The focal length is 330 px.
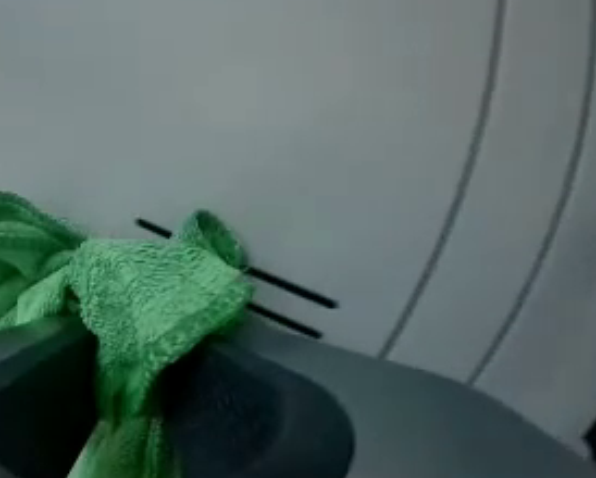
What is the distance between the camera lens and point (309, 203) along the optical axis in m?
0.091

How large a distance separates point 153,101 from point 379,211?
2.72 inches

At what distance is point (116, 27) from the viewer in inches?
2.97

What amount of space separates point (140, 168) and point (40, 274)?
0.055 m

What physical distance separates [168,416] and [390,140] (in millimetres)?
103

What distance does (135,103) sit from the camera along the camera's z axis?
8.3 centimetres

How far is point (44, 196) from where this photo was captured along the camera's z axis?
9.5cm

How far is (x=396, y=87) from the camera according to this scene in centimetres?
8.1

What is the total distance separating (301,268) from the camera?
9.6 centimetres

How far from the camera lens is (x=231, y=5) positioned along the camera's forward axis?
0.075m

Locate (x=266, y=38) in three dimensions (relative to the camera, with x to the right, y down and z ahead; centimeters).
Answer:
(-0.5, -5.1, 7.8)

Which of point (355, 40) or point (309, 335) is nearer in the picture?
point (355, 40)

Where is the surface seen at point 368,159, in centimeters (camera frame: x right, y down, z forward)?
(1.8, -1.9, 8.7)

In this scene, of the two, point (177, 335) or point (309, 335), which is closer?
point (177, 335)

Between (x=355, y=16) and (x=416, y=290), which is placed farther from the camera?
(x=416, y=290)

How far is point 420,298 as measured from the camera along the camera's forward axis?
0.097 metres

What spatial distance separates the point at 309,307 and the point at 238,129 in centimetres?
5.3
